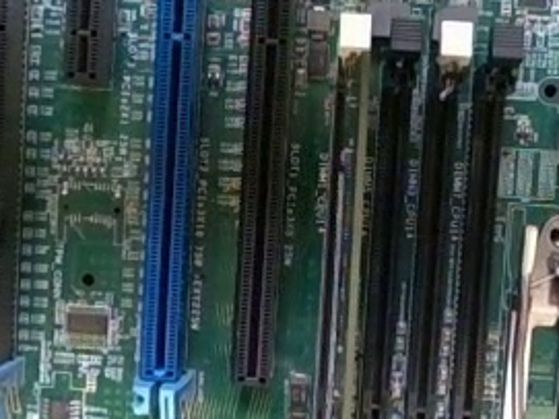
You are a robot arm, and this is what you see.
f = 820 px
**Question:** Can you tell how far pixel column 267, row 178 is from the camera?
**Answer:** About 18.1 cm from the camera.

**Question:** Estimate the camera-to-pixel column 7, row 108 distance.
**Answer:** The camera is 18.4 cm from pixel column 7, row 108.

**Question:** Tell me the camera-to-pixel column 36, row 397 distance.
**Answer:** About 19.0 cm from the camera.

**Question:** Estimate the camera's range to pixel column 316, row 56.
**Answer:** Maybe 18.5 cm.

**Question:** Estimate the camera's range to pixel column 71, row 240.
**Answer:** Maybe 18.8 cm.

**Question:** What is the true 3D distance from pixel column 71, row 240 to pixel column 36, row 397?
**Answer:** My estimate is 3.8 cm.

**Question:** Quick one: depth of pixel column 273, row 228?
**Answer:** 18.2 cm or so.

